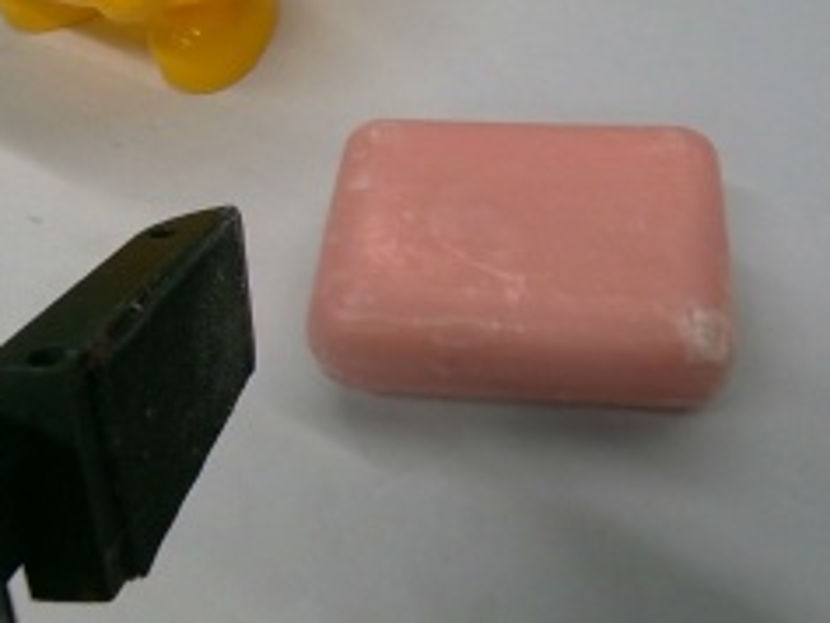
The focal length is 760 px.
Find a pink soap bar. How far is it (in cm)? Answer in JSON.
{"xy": [523, 281], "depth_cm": 13.4}
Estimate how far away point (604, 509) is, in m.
0.142
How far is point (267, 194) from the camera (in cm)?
18.5
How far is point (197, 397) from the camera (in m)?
0.082
